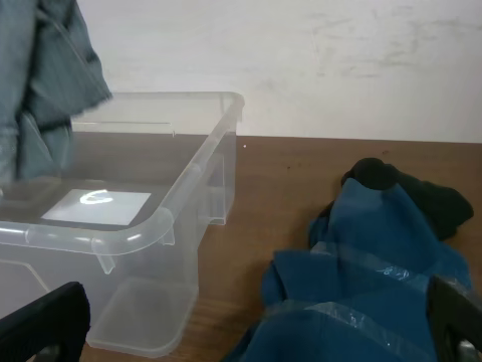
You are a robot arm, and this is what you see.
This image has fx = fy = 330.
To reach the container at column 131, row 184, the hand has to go left.
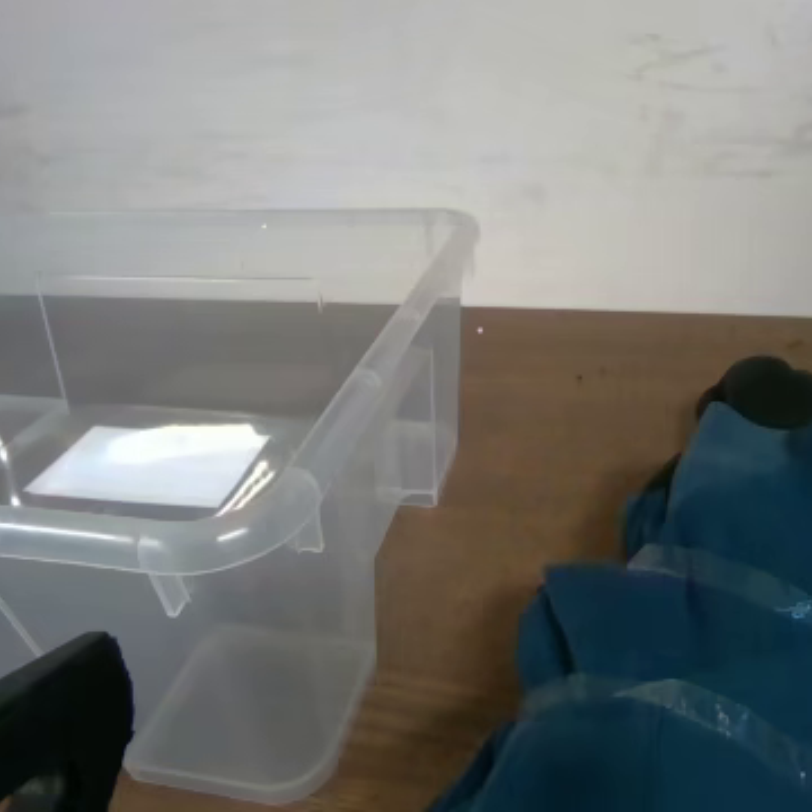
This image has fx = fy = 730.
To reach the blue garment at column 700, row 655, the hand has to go right.
